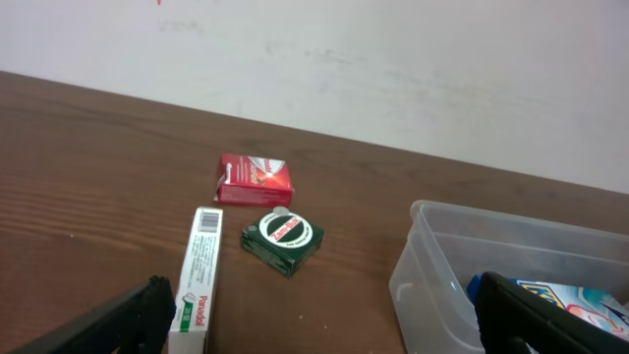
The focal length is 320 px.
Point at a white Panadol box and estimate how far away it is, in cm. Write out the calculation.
Location: (198, 279)
Edge pixels: (180, 278), (214, 284)
Size in pixels = sqrt((214 - 180)^2 + (284 - 278)^2) = 35 px
Actual size: about 2.4 cm
Depth = focal length * actual size / size in pixels = 320 * 2.4 / 35 = 21.9 cm
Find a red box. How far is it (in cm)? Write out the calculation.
Location: (254, 178)
Edge pixels: (218, 177), (291, 185)
Size in pixels = sqrt((291 - 218)^2 + (185 - 177)^2) = 73 px
Actual size: about 8.6 cm
Depth = focal length * actual size / size in pixels = 320 * 8.6 / 73 = 37.7 cm
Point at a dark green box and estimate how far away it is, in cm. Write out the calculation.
Location: (282, 239)
Edge pixels: (258, 222), (309, 256)
Size in pixels = sqrt((309 - 258)^2 + (256 - 222)^2) = 61 px
Actual size: about 6.3 cm
Depth = focal length * actual size / size in pixels = 320 * 6.3 / 61 = 33.0 cm
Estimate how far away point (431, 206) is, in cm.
29.0
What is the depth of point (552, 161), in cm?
68.7
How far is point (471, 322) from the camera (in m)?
0.203
